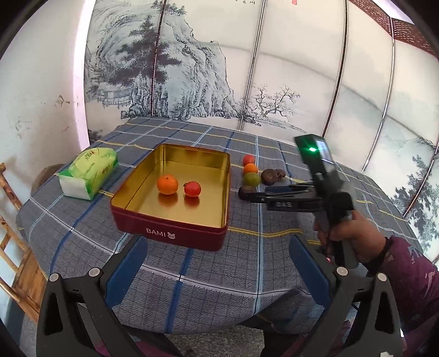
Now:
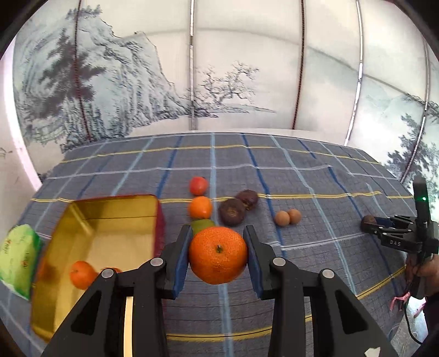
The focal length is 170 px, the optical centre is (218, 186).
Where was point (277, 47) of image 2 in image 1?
[317, 80]
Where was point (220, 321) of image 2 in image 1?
[257, 225]
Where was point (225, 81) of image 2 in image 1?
[273, 99]
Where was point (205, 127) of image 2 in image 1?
[249, 132]
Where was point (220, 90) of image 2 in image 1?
[267, 105]
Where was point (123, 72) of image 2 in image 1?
[196, 70]
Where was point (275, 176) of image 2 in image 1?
[297, 170]
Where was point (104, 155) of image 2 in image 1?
[171, 128]
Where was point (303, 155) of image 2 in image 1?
hidden
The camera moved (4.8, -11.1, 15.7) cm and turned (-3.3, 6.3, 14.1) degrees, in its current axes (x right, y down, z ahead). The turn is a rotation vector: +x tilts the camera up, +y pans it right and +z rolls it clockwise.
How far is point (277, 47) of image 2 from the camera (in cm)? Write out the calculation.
Match in image 1: (317, 80)
Lens distortion: too large to triangulate
Depth ≈ 51.3 cm
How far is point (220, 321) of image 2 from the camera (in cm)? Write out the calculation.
Match in image 1: (257, 225)
Lens distortion: too large to triangulate
Depth ≈ 14.2 cm
